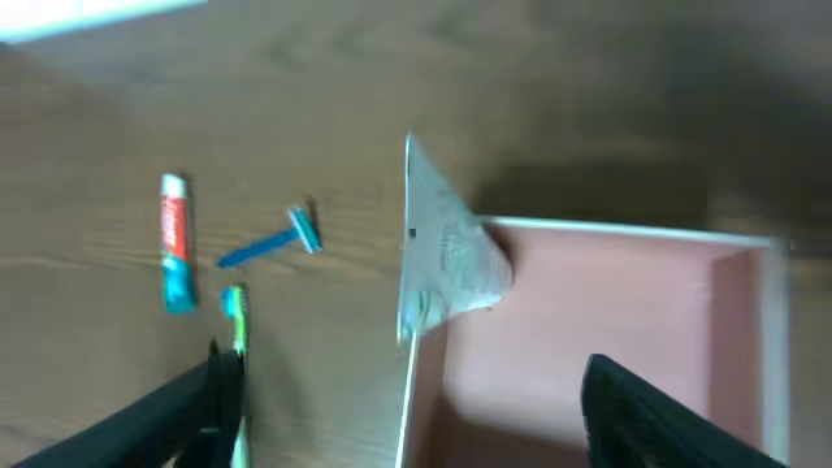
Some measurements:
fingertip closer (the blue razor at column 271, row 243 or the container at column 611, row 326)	the container
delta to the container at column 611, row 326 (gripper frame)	14.9cm to the right, 12.5cm down, 18.8cm forward
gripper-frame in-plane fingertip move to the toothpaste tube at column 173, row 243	25.2cm to the left, 12.2cm down
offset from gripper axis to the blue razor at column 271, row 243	14.3cm to the left, 11.4cm down
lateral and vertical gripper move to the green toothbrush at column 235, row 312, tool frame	17.4cm to the left, 17.1cm down
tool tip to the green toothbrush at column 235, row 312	36.3cm
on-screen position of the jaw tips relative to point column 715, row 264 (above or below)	below
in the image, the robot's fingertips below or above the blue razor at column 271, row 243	below
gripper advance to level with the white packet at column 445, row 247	9.8cm
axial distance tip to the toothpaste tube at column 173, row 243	32.1cm
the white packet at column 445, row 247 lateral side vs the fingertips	right
